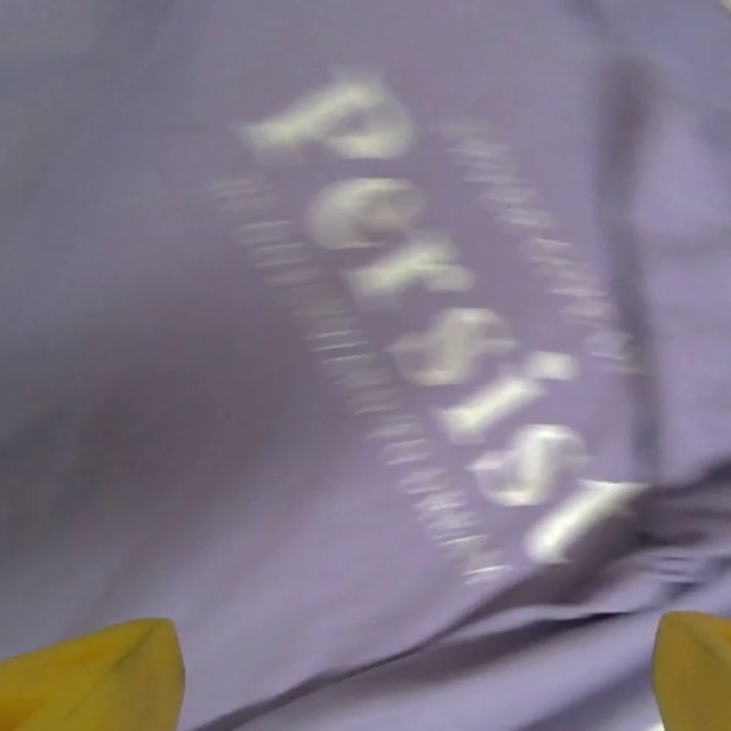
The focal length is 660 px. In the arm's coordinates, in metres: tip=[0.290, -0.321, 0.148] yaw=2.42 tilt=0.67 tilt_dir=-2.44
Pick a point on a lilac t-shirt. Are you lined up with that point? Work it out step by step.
Lilac t-shirt: pixel (411, 346)
Spot straight below the gripper: (371, 588)
Offset right in the picture ≈ 0.014 m
Offset up in the picture ≈ 0.083 m
Picture right, in the arm's axes = (cos(yaw), sin(yaw)) = (cos(2.42), sin(2.42)) = (-0.751, 0.661)
Picture up, in the arm's axes = (-sin(yaw), cos(yaw)) = (-0.661, -0.751)
Move = offset right × picture right + offset up × picture up = 0.014 × (-0.751, 0.661) + 0.083 × (-0.661, -0.751) = (-0.065, -0.053) m
Target = tip + move = (0.290, -0.321) + (-0.065, -0.053) = (0.225, -0.374) m
Length of the move = √((-0.065)² + (-0.053)²) = 0.084 m
Lined up (within 0.02 m)? 0.084 ≥ 0.02, so no
